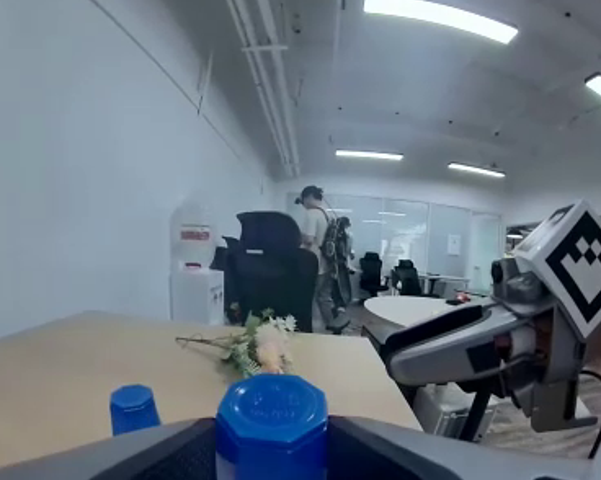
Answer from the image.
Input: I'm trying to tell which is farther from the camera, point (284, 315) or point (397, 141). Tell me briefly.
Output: Point (397, 141) lies farther out.
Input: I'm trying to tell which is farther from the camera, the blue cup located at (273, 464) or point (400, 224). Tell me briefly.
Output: Point (400, 224) lies farther out.
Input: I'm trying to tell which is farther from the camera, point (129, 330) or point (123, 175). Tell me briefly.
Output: Point (123, 175) lies farther out.
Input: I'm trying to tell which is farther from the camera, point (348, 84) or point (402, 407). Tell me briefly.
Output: Point (348, 84) lies farther out.
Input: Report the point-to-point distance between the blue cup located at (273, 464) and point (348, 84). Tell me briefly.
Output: It comes to 470.3 cm.
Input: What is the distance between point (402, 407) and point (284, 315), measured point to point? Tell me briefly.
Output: Just about 79.4 cm.
